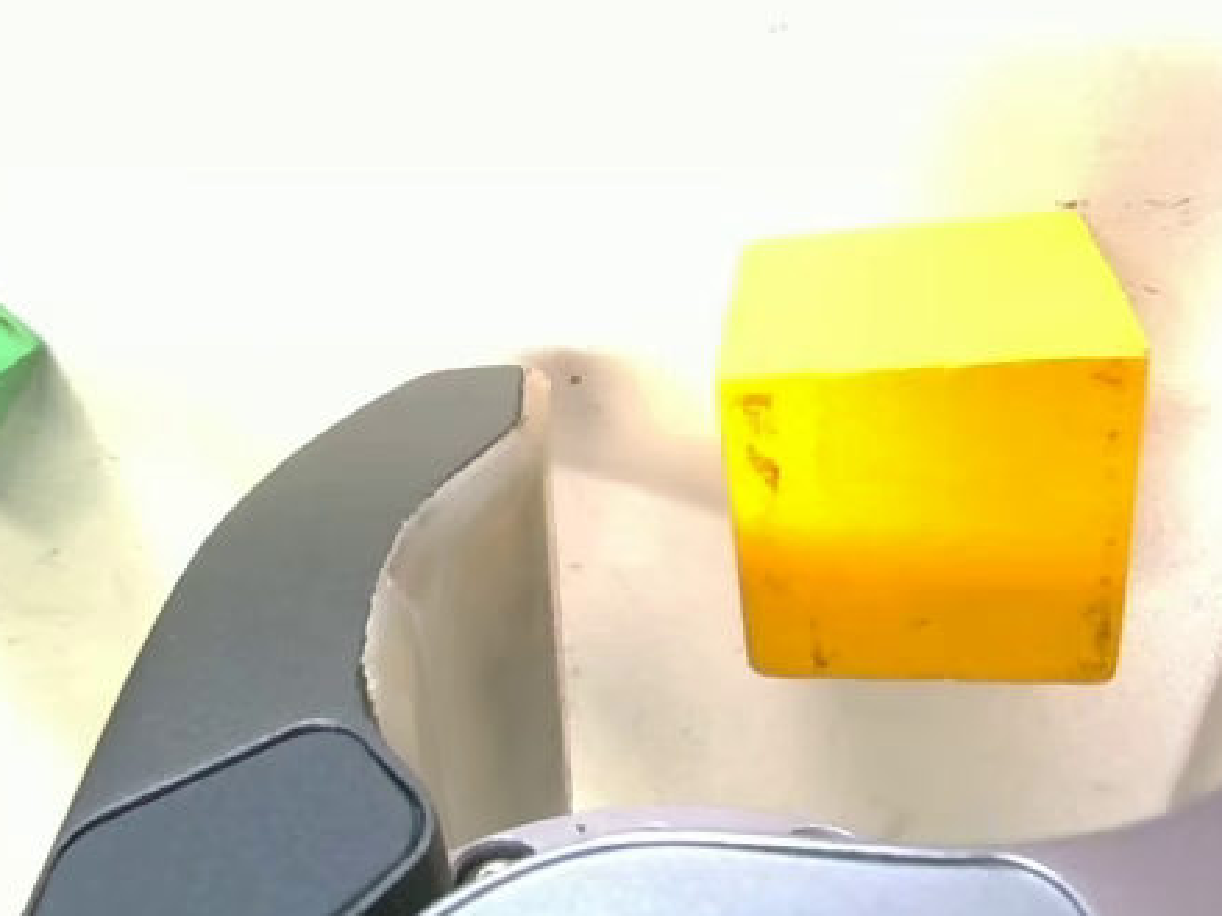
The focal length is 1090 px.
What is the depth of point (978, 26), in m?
0.12
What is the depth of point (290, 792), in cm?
7.1
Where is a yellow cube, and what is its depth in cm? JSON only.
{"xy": [936, 382], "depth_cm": 10.5}
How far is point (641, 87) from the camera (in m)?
0.14
